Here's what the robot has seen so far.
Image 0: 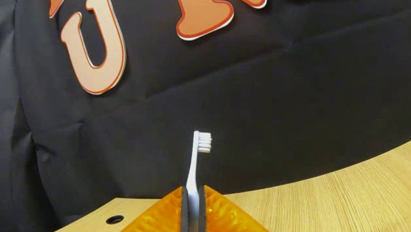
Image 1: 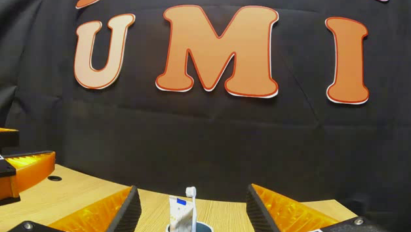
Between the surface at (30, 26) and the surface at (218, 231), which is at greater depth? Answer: The surface at (30, 26).
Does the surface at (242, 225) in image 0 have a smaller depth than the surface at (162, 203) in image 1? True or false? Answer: True.
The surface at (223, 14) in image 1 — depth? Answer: Roughly 55.0 cm.
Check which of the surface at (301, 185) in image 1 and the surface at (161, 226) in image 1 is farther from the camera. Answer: The surface at (301, 185) in image 1.
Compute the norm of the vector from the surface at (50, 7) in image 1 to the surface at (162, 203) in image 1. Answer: Roughly 102.6 cm.
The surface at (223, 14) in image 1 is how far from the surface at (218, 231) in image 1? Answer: Roughly 65.4 cm.
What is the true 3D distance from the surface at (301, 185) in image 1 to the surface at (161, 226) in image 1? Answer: Roughly 41.9 cm.
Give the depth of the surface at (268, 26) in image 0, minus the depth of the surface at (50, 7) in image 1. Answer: -33.1 cm.
